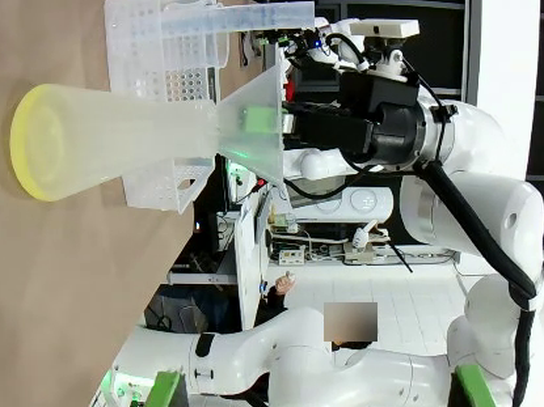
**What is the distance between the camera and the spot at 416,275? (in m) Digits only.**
4.84

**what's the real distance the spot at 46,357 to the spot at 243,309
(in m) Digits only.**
1.66

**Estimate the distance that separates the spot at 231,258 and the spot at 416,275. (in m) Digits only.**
3.07

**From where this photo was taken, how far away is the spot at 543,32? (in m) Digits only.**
3.78

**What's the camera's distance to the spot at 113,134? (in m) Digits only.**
0.36

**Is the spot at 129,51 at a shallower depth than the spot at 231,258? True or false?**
True

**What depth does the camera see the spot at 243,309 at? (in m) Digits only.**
2.01

